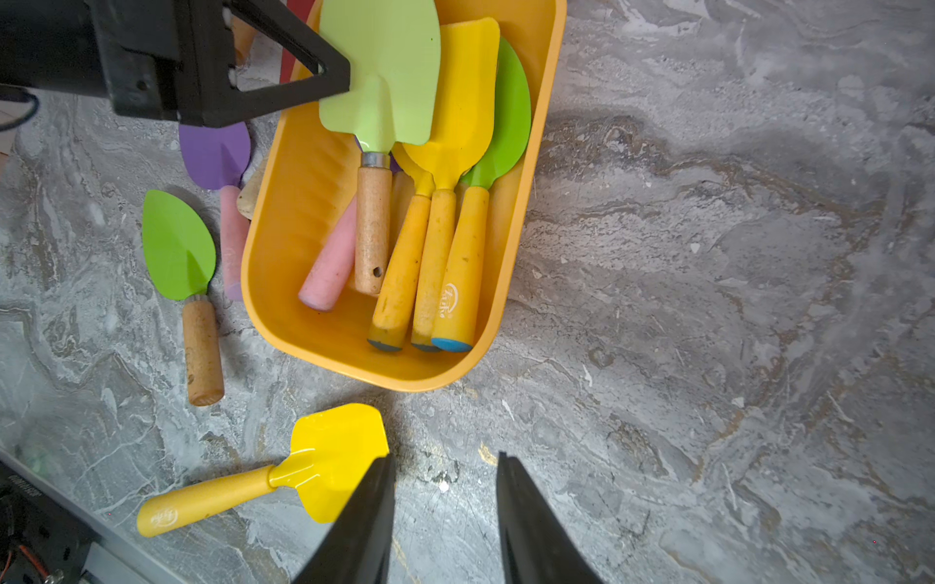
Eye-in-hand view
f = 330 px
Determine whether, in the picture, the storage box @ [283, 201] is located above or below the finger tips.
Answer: Above.
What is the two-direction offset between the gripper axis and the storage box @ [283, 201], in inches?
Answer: Left 4.4 in / up 1.5 in.
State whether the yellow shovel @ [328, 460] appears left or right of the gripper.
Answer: Left.
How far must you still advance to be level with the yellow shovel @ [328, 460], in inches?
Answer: About 3.9 in.
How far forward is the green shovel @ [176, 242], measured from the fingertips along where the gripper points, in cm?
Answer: About 22.4 cm.
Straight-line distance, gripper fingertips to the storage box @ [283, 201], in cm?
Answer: About 19.4 cm.
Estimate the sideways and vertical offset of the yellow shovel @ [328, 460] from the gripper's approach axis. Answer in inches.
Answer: Left 3.6 in / down 5.0 in.
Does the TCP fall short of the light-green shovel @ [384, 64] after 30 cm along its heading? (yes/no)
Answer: No.
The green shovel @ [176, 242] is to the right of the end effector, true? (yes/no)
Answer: No.
